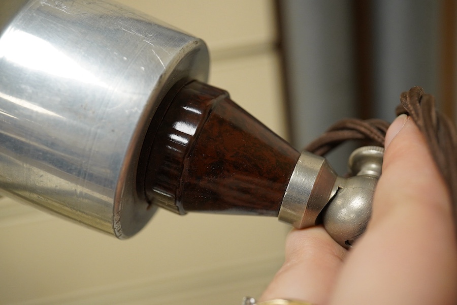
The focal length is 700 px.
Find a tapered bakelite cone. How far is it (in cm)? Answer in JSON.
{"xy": [215, 157], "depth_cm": 20.9}
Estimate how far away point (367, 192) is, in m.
0.211
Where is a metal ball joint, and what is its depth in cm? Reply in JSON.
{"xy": [333, 194], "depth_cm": 21.5}
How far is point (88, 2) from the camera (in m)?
0.210
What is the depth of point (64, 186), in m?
0.200
